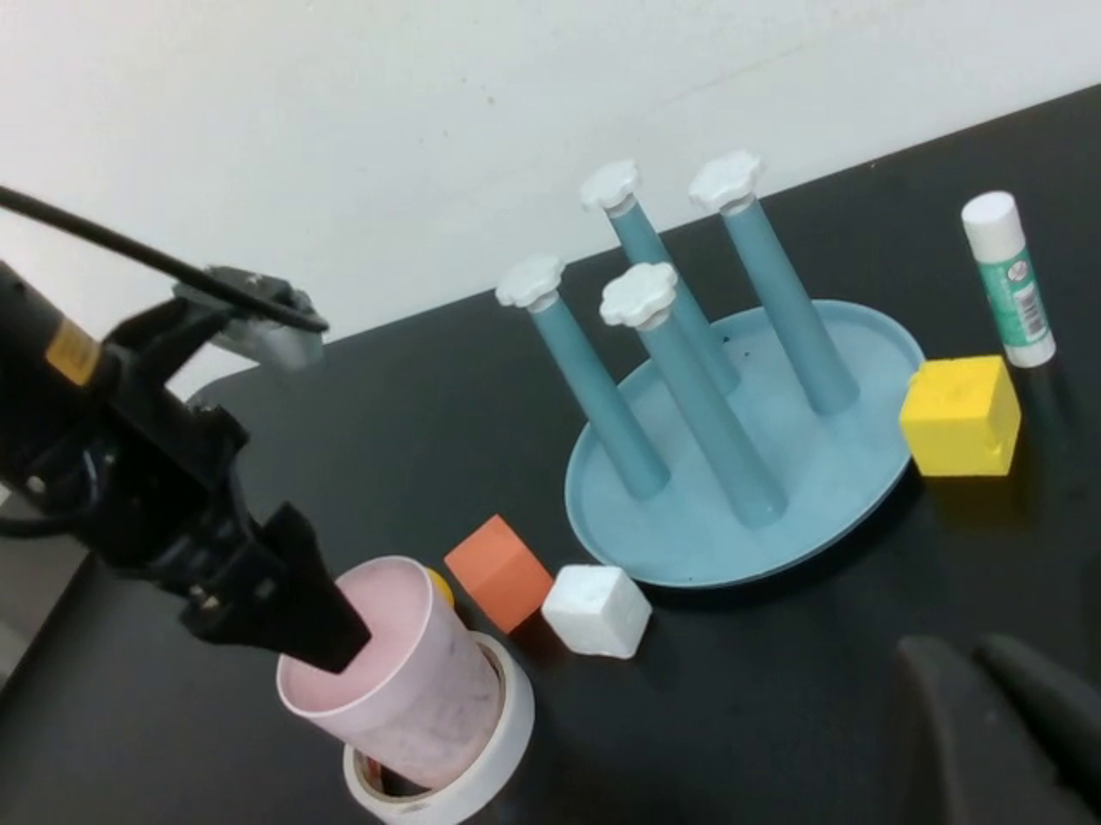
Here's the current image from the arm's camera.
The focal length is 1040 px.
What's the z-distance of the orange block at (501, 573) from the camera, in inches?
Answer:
16.9 inches
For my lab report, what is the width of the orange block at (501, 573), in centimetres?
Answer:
4.3 centimetres
